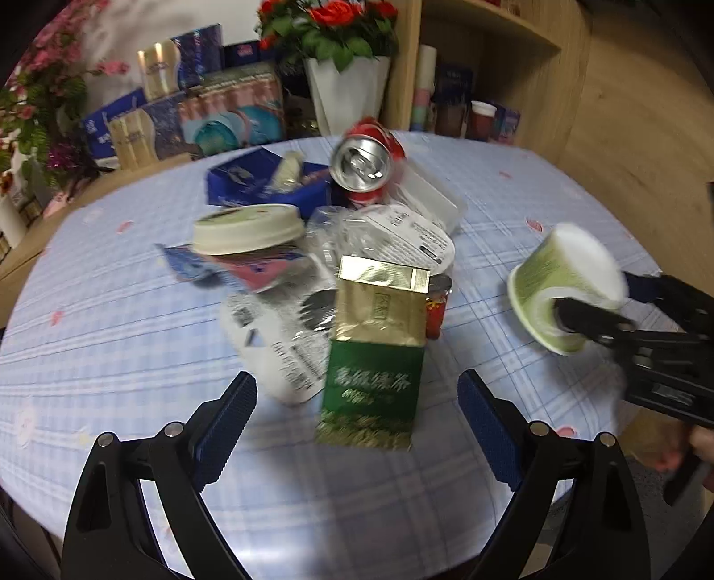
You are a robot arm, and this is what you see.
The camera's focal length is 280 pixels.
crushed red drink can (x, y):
<366, 165>
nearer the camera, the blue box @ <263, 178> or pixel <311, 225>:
pixel <311, 225>
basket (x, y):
not in frame
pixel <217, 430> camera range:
72 millimeters
